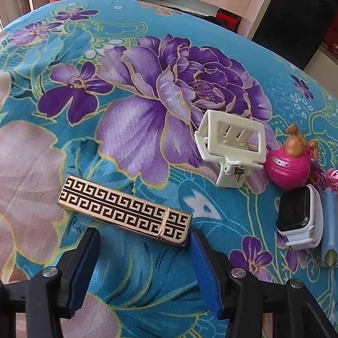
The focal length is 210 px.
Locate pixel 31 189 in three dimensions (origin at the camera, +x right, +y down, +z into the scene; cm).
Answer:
(-9.1, 1.3, 11.6)

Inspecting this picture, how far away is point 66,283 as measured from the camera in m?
0.06

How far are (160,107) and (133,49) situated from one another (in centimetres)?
9.4

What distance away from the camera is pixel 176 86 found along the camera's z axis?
7.48 inches

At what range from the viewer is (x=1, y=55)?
0.15 meters

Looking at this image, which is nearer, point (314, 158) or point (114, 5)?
point (314, 158)

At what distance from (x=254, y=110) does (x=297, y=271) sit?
16.3 centimetres

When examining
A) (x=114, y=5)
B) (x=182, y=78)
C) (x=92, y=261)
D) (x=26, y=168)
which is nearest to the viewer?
(x=92, y=261)

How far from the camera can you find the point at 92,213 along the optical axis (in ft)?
0.38

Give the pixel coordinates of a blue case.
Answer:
[329,230]

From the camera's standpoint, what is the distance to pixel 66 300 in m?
0.06

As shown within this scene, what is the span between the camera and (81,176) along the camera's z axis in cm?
13.0

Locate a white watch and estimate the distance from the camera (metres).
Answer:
[299,215], 0.135 metres

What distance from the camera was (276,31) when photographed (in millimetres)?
851

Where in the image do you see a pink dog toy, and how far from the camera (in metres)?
(288, 166), 0.142 metres

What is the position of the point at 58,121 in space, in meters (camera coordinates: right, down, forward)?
(-0.086, -0.039, 0.144)

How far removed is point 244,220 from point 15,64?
10.51 inches

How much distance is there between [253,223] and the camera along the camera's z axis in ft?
0.47

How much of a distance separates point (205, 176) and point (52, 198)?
109 millimetres

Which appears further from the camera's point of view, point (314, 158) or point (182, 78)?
point (182, 78)
